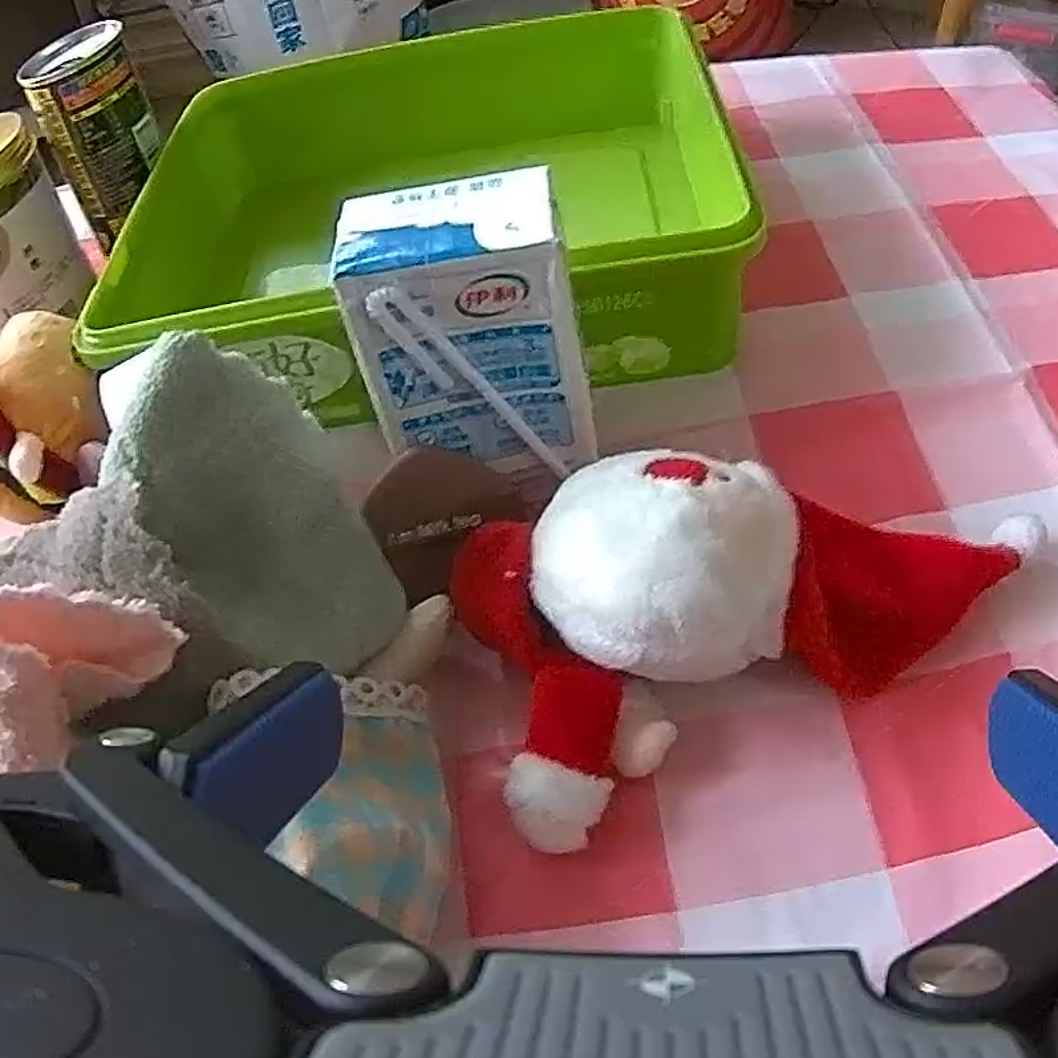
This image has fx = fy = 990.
[request] If the camera turned toward the tan plush hamburger toy and badly overshot, from which edge of the view would the tan plush hamburger toy leave, left or right?
[reply] right
[request] In the picture, is moving to the tan plush hamburger toy from the centre a move away from or towards the left edge?
[reply] towards
